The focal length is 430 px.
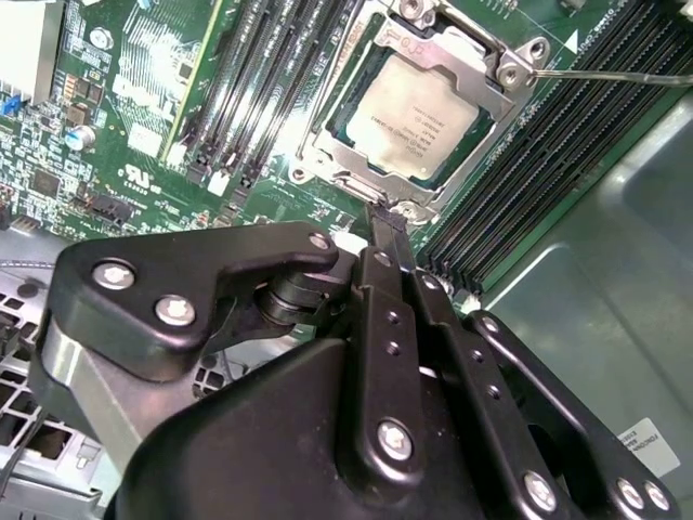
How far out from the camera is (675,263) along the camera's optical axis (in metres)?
0.150

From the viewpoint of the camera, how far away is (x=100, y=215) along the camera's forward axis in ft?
0.687

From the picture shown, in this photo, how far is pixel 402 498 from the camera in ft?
0.205

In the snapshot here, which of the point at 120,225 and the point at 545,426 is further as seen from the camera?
the point at 120,225

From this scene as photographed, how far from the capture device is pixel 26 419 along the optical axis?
20.7cm

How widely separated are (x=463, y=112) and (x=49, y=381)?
0.159 m

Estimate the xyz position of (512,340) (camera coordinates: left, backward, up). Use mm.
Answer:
(-47, -120, -24)

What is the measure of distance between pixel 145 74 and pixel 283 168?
67 millimetres

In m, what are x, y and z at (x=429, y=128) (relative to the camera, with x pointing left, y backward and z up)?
(-0.034, -0.174, 0.052)

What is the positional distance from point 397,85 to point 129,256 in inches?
4.90

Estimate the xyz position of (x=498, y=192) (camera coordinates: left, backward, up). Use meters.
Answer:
(-0.070, -0.196, 0.029)

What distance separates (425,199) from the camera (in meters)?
0.198

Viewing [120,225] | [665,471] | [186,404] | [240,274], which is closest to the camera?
[186,404]

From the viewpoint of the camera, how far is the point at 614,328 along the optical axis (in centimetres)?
15.9

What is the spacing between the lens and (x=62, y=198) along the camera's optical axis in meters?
0.207

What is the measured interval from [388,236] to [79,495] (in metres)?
0.199

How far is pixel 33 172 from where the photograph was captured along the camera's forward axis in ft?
0.654

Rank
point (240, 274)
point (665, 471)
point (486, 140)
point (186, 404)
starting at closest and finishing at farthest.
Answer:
1. point (186, 404)
2. point (240, 274)
3. point (665, 471)
4. point (486, 140)

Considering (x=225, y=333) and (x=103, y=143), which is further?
(x=103, y=143)

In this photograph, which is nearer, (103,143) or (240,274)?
(240,274)

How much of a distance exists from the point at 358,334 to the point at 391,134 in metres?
0.112

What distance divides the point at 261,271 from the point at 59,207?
0.167m

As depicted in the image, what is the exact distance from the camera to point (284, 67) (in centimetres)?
16.8
